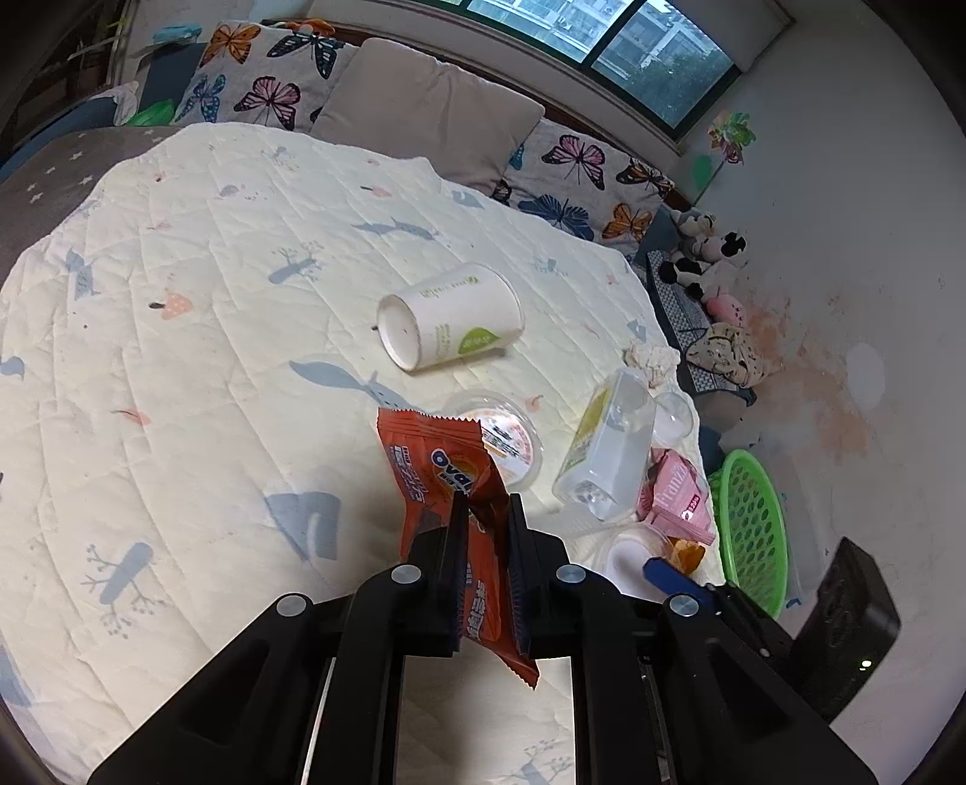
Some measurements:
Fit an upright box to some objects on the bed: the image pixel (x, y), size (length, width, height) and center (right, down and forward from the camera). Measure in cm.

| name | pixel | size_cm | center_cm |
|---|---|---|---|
| white paper cup | [467, 310] | [8.3, 6.0, 6.1] | [-2.4, -4.7, 26.1] |

